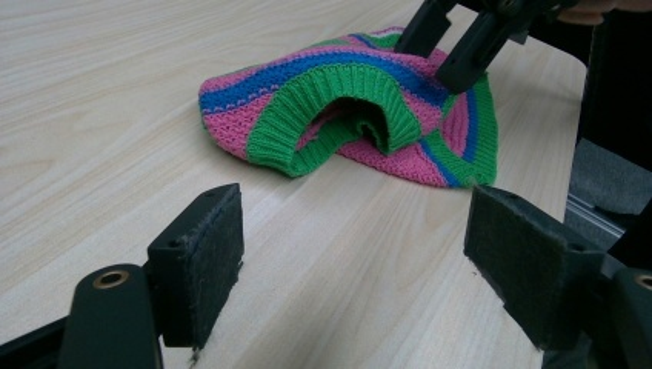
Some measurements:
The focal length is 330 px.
### At what distance from the camera does the spot at (568,59) appear? No need to be exact.
About 38cm.

### is the spot at (294,242) behind the spot at (517,265) depth-wise
Yes or no?
Yes.

### Depth to the spot at (339,182), please. No need to be exact.
About 19cm.

### The spot at (526,339) — depth? No need to be exact.
About 15cm.

